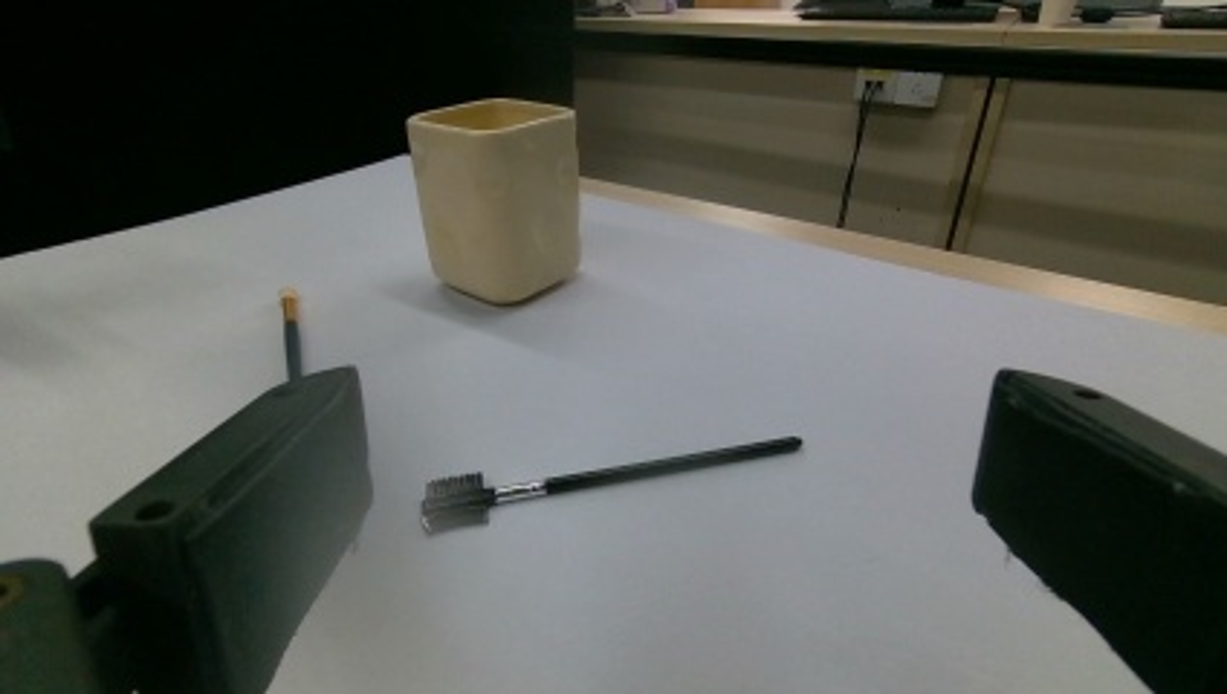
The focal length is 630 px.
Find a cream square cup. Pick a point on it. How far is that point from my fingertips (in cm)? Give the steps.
Where the fingertips would meet: pixel (661, 393), depth: about 11.2 cm
Cream square cup: pixel (496, 200), depth: about 35.9 cm
Forward = object depth - fingertip depth = 35.9 - 11.2 = 24.7 cm
Right of the fingertips: about -7.5 cm
Down from the fingertips: about -9.2 cm
Distance = sqrt(forward^2 + right^2 + down^2) = sqrt(24.7^2 + (-7.5)^2 + (-9.2)^2) = 27.4 cm
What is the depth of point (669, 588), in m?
0.216
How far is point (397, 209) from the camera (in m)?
0.569
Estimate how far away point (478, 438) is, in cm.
28.9
